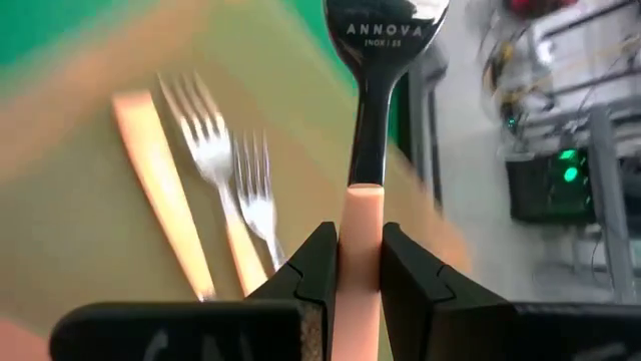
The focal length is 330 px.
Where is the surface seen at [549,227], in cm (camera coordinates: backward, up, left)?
(-256.9, -35.3, -178.7)

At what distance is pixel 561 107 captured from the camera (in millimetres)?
2283

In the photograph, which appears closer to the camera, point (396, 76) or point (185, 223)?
point (396, 76)

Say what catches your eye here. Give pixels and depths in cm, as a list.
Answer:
- cream-handled fork [363, 150]: 9.8 cm

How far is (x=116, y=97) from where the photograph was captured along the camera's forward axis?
17.8 cm

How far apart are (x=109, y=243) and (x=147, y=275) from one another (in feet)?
0.085

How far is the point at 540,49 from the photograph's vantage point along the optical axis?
2.420m

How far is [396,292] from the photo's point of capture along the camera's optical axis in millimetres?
78

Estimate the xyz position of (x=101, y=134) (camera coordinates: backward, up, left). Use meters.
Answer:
(-0.171, 0.025, 0.119)

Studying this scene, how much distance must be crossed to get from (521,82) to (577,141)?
59.4cm

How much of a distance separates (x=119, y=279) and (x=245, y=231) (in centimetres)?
7.1

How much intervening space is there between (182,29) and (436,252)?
23.6 centimetres

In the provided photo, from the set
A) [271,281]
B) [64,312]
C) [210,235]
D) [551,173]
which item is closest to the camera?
[271,281]

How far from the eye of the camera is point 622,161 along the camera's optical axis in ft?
6.758

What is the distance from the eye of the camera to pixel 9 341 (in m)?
0.141

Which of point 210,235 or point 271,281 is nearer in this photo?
point 271,281

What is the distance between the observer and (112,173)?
17.2cm

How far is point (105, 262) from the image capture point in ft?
0.543
